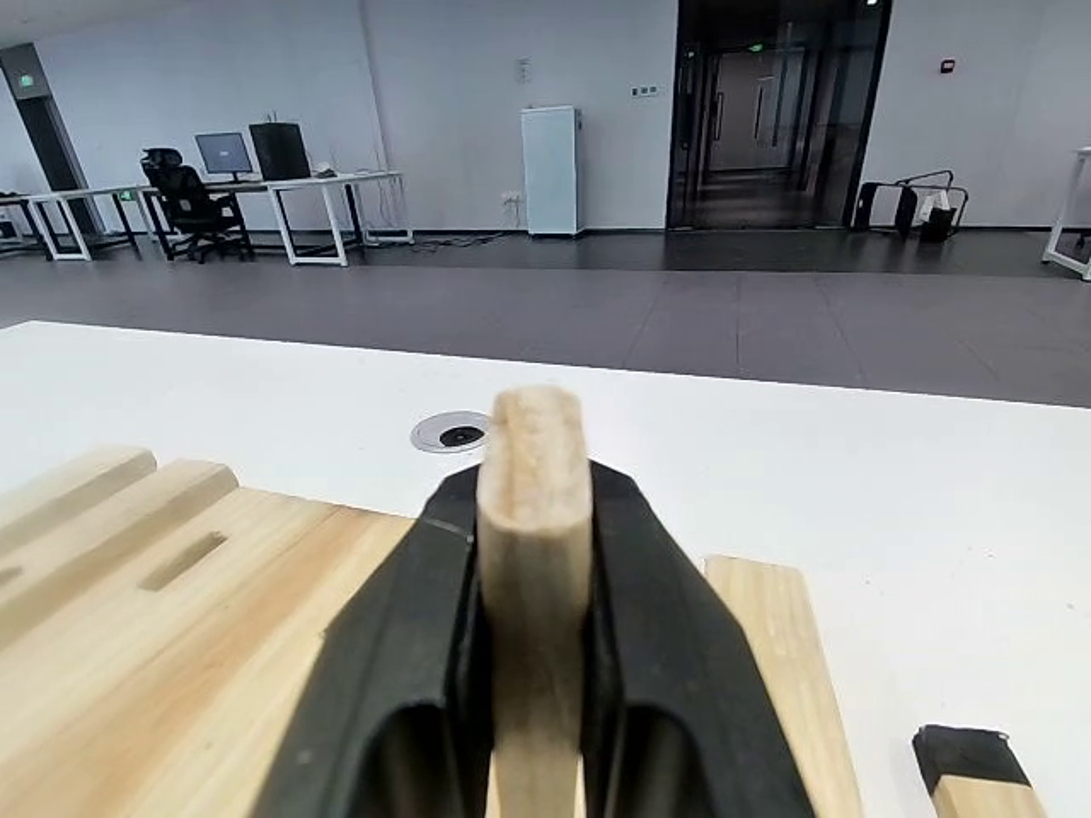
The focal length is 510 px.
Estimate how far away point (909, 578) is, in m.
0.203
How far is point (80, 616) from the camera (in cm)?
17.2
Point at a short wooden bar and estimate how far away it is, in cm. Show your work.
Pixel: (532, 512)
Opposite edges: (483, 601), (588, 601)
Size in pixels = 588 - 483 = 105 px
Actual size ≈ 1.3 cm
Depth = focal length · actual size / size in pixels = 510 · 1.3 / 105 = 6.3 cm
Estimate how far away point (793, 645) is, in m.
0.159
